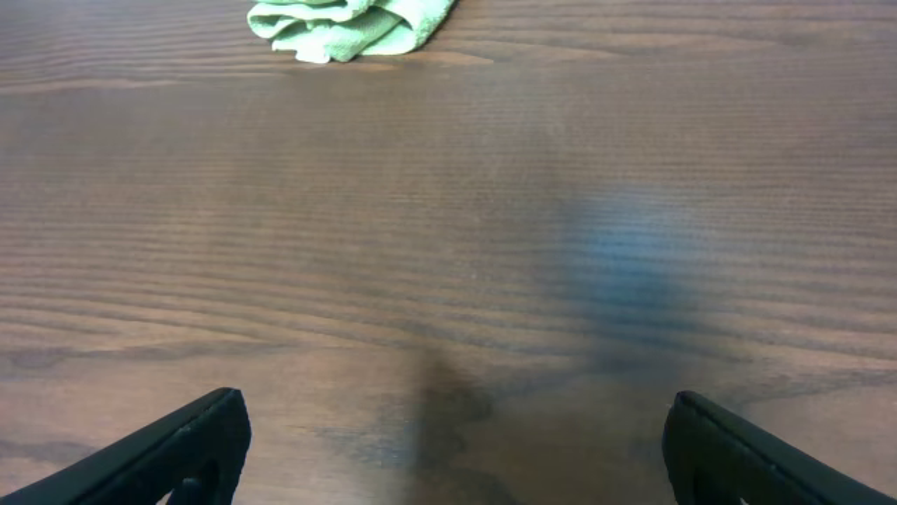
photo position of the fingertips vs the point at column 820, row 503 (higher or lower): Higher.
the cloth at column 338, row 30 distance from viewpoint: 0.281m.
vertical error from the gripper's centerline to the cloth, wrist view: Up 0.073m.
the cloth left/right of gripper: Left.
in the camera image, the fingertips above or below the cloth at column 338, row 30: Below.
